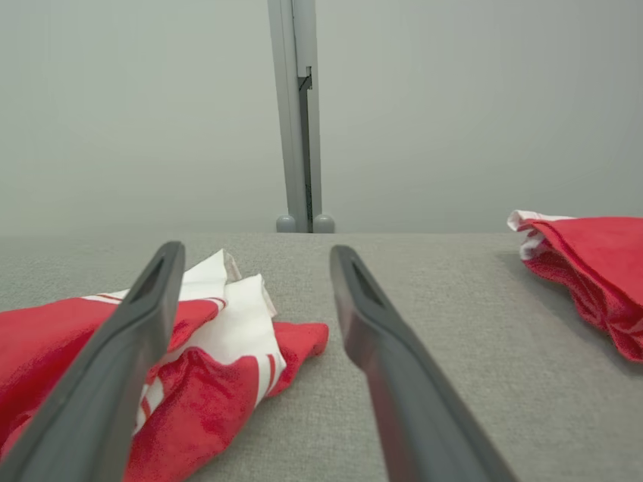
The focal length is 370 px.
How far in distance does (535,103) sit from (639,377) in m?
0.452

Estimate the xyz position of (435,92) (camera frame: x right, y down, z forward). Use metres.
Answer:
(0.167, -0.221, 0.574)

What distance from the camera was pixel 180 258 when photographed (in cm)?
9.7

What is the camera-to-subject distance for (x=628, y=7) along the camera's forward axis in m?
0.505

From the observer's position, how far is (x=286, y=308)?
11.30 inches

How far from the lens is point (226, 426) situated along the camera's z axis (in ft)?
0.574

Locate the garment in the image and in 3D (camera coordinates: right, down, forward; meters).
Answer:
(202, 367), at (-0.058, 0.062, 0.176)

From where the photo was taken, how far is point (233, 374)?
17.6 cm

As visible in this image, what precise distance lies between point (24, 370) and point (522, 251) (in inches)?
13.33

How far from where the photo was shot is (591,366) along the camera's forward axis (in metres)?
0.243

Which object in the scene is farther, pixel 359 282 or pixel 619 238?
pixel 619 238

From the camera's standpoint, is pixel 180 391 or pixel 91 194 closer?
pixel 180 391

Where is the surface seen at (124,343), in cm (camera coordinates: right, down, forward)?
(-3.9, 2.1, 6.9)

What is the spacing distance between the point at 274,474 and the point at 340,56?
545mm

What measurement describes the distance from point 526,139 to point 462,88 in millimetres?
127

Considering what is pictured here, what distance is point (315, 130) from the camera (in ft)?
2.024

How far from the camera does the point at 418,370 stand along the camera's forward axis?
74 mm

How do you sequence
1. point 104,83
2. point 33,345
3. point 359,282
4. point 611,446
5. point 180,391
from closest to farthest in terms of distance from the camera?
point 359,282
point 33,345
point 180,391
point 611,446
point 104,83
